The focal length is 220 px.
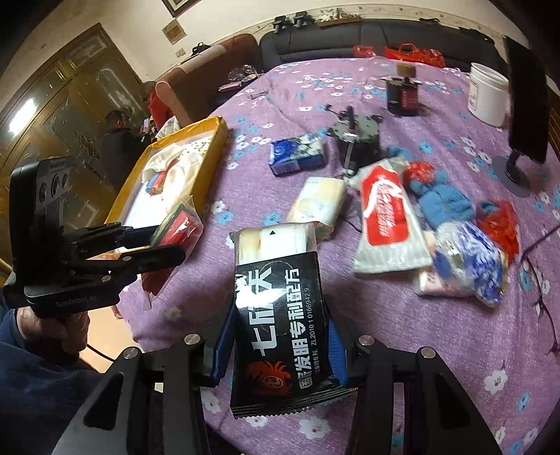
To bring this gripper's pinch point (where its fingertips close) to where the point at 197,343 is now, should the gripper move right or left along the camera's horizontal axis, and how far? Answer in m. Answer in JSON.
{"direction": "left", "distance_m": 0.032}

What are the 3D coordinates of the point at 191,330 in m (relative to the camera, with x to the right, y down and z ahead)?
(-0.094, 0.098, 0.209)

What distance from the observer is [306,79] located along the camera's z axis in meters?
0.46

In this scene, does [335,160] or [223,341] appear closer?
[223,341]

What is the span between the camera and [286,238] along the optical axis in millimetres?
120

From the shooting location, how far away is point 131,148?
1518 millimetres

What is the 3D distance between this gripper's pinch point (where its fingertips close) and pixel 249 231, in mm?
47

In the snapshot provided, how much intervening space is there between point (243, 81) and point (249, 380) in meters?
1.77

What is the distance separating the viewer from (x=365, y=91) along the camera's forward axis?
1.110ft

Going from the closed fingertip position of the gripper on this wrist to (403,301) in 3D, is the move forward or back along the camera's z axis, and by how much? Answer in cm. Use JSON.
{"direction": "forward", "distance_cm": 3.1}

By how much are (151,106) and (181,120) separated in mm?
494

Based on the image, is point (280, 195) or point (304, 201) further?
point (280, 195)

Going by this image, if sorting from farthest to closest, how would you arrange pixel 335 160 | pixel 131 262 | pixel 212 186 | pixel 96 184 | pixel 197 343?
1. pixel 96 184
2. pixel 212 186
3. pixel 335 160
4. pixel 131 262
5. pixel 197 343

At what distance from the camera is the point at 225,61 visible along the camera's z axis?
1171mm

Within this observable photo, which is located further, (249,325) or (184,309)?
(184,309)

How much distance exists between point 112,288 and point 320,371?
132 mm

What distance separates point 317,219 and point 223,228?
0.13 m

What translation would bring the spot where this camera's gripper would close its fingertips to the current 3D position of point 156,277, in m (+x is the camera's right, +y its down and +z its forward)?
(-0.106, -0.005, 0.036)

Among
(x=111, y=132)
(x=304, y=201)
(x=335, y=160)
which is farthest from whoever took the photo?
(x=111, y=132)

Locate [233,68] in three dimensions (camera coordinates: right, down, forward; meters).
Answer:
(-0.342, -1.366, 1.260)

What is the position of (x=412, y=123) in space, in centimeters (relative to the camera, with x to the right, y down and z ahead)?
(21.2, -18.5, 25.1)

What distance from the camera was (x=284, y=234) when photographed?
12.2 cm

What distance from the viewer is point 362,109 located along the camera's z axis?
304 mm

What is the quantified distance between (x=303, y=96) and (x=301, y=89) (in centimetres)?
5.0

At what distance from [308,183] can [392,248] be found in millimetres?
119

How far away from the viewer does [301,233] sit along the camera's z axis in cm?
11.9

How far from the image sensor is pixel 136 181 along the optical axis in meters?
0.41
